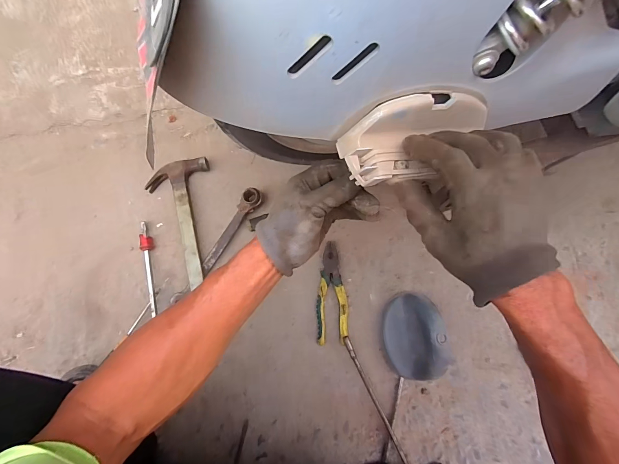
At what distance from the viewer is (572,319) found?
0.802ft

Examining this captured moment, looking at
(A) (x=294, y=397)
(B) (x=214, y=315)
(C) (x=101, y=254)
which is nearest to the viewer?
(B) (x=214, y=315)

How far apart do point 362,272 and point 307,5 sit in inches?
18.79

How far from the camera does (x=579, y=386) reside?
0.24 meters

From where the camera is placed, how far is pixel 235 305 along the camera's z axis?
0.34 m

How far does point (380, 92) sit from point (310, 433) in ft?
1.88

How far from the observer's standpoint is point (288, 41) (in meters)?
0.23

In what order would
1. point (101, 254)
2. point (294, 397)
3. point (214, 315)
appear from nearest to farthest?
point (214, 315)
point (294, 397)
point (101, 254)

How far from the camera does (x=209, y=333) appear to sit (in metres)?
0.33

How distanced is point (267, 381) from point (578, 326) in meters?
0.49

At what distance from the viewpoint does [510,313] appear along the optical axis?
0.830ft

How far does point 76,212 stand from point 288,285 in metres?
0.46

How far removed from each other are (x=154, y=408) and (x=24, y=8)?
0.81m

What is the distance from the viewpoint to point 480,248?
9.68 inches

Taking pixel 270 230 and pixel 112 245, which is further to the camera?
pixel 112 245

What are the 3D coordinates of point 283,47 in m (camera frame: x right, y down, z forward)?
(-0.020, -0.138, 0.238)

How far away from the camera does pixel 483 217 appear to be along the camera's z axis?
23.8 centimetres

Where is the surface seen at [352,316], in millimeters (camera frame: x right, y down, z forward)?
(83, 161, 610)

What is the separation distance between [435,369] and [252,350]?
32.3cm

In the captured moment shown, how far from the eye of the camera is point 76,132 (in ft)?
2.22

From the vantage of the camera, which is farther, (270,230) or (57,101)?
(57,101)

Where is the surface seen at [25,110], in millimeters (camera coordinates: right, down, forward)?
(-591, -252, 664)

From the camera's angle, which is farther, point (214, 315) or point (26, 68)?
point (26, 68)
